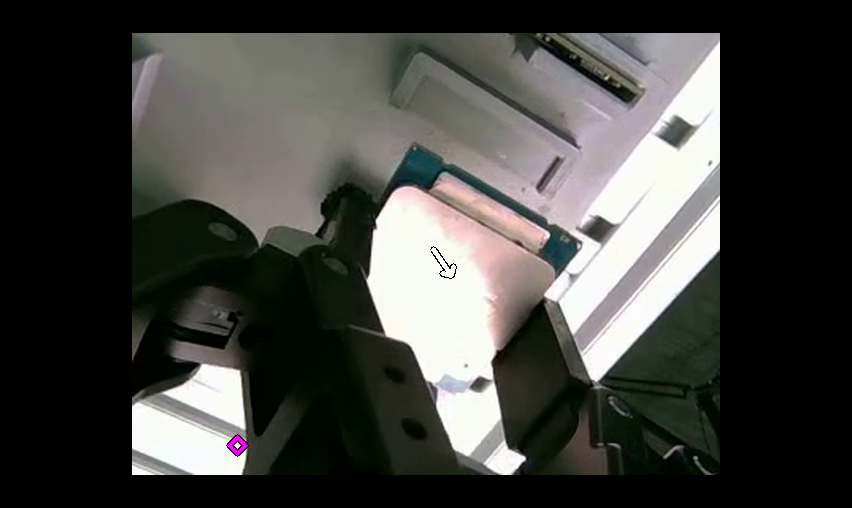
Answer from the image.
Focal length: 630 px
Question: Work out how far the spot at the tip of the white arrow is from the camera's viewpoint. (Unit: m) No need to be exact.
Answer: Around 0.14 m

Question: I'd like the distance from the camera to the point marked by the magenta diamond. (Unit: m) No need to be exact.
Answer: Around 0.28 m

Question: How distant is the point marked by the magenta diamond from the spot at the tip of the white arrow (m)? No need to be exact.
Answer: Around 0.18 m

